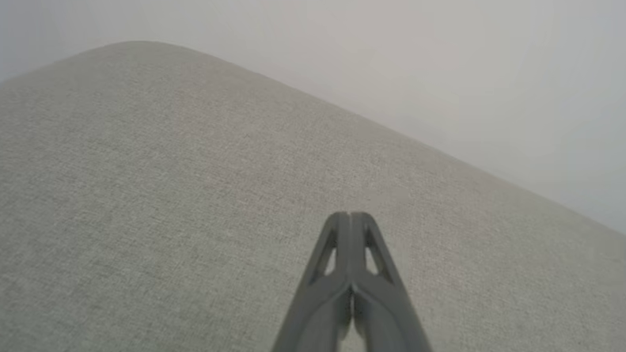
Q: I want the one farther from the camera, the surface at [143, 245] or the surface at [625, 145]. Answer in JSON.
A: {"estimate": "surface at [625, 145]"}
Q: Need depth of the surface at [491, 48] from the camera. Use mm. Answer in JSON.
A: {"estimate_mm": 575}
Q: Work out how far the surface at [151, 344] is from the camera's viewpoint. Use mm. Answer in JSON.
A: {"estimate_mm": 187}
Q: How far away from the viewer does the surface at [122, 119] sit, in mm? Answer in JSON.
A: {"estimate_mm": 302}
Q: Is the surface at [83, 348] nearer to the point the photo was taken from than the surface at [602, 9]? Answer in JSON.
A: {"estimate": true}
